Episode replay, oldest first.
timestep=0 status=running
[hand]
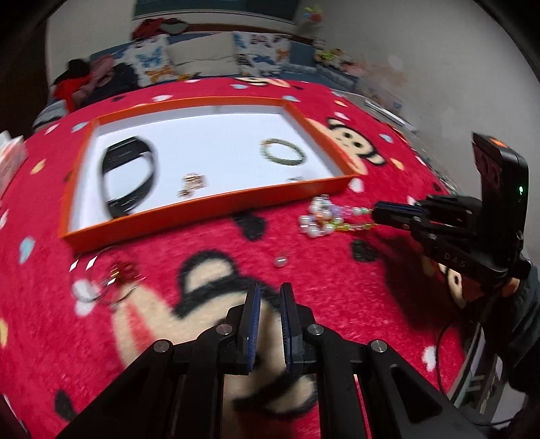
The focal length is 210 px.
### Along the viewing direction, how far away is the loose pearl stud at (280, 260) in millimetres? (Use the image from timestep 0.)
Maybe 169 millimetres.

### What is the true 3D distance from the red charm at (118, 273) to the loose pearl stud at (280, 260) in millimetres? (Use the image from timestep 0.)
Somewhere around 133 millimetres.

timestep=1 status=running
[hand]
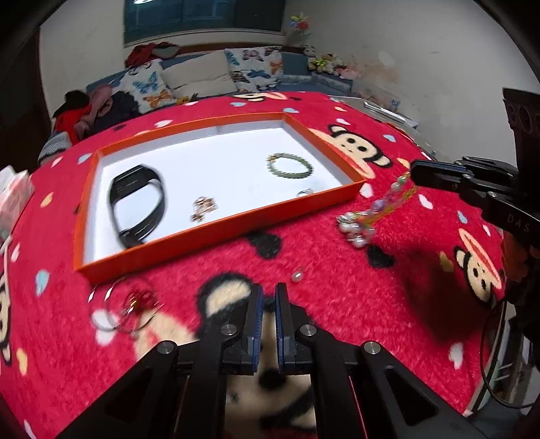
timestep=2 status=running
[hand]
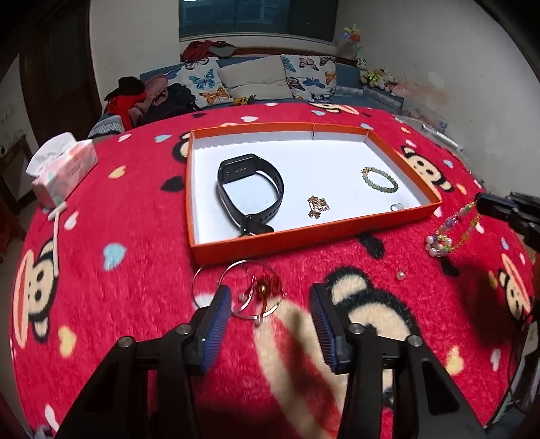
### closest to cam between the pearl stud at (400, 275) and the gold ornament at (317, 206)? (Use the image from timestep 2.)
The pearl stud is nearer.

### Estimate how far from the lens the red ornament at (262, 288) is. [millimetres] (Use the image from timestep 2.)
About 145 millimetres.

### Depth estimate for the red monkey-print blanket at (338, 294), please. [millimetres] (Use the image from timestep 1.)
It's about 159 millimetres away.

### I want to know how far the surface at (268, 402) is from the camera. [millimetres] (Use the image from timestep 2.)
It's about 104 millimetres away.

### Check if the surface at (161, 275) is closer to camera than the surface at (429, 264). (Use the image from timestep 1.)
Yes.

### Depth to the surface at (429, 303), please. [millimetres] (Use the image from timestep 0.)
I'd estimate 182 millimetres.

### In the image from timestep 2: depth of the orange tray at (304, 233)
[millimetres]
The camera is 160 millimetres from the orange tray at (304, 233).

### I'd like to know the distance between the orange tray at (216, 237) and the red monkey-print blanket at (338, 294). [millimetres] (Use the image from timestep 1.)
Roughly 110 millimetres in a straight line.

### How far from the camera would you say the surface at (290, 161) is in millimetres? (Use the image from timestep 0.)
The surface at (290, 161) sits about 244 millimetres away.

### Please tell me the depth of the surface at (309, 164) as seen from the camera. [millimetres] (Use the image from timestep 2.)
Roughly 260 millimetres from the viewpoint.

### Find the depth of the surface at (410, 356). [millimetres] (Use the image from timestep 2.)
Maybe 54 millimetres.

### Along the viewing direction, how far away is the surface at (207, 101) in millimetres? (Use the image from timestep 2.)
About 1240 millimetres from the camera.

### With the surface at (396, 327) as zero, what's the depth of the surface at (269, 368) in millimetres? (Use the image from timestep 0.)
That's about -37 millimetres.

